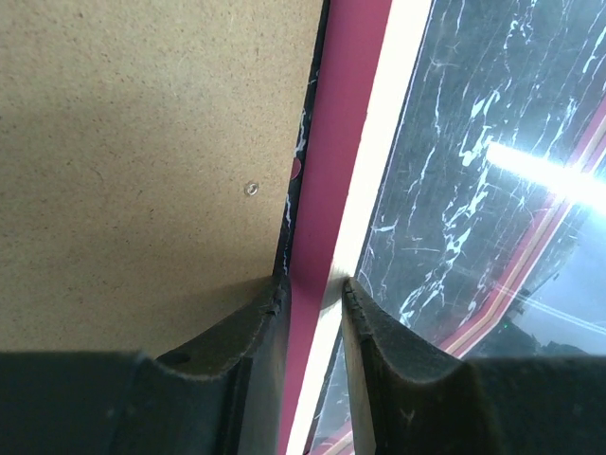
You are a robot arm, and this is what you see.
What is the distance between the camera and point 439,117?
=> It's 16.5 cm away.
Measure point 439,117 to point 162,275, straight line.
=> About 12.3 cm apart.
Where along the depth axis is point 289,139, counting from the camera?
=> Maybe 11.0 cm.
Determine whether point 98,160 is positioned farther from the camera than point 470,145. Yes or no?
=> No
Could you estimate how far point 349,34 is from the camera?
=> Around 10.0 cm.
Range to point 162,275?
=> The depth is 10.9 cm.
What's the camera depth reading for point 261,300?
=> Estimated at 11.3 cm.
